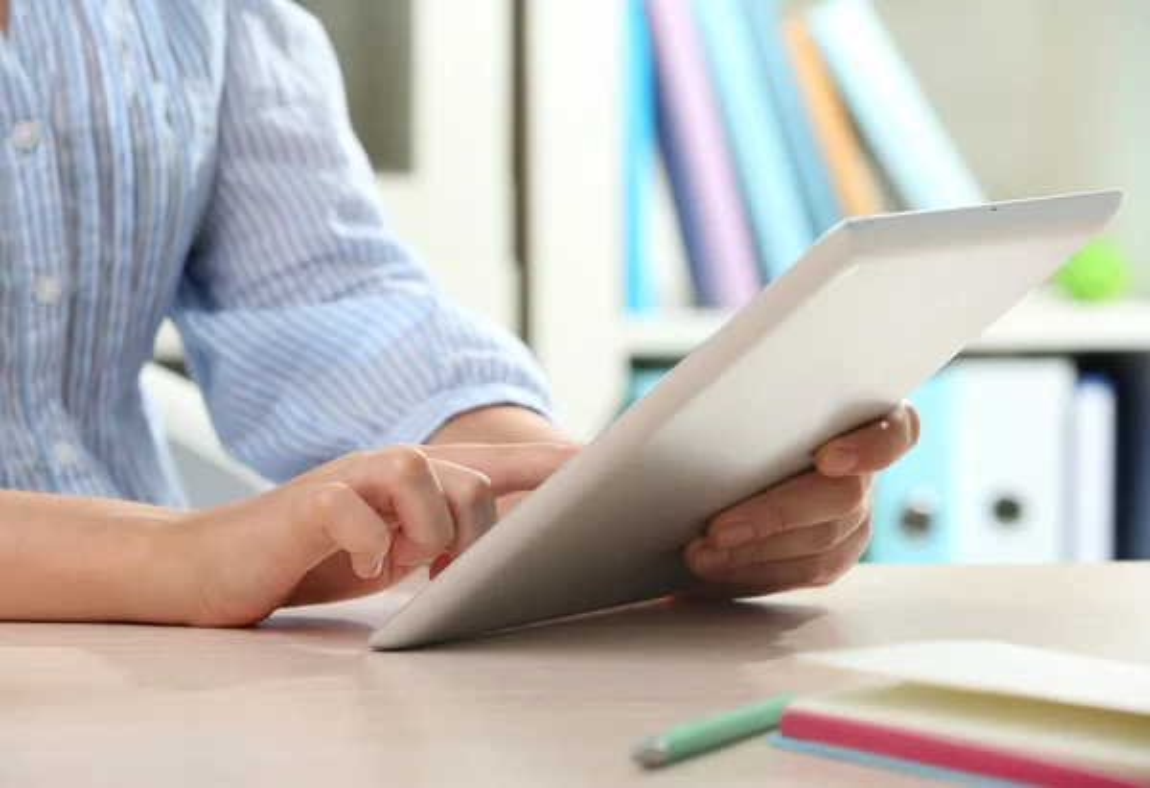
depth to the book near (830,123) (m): 1.77
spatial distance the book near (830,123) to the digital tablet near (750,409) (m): 1.03
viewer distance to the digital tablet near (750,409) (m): 0.76
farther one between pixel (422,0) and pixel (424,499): pixel (422,0)
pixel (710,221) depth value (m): 1.74
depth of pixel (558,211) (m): 1.71
